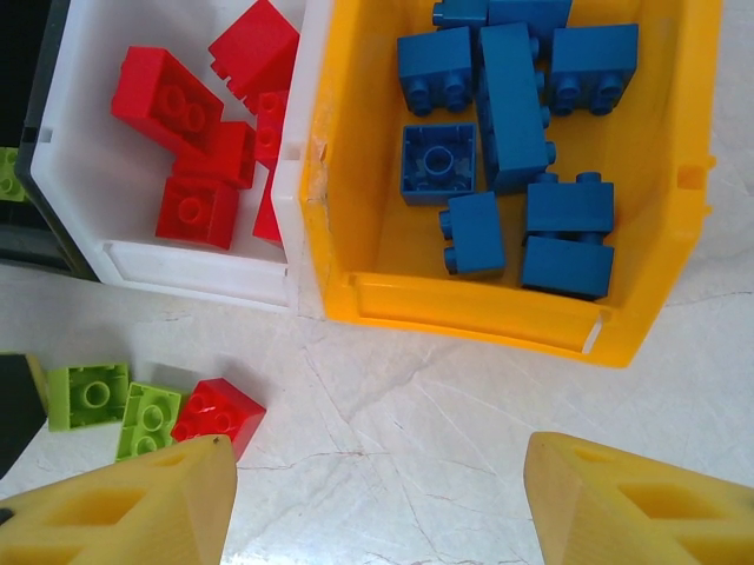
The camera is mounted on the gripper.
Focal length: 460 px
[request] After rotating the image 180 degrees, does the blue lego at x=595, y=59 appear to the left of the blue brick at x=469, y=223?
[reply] yes
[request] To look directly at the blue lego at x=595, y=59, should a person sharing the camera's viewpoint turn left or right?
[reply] right
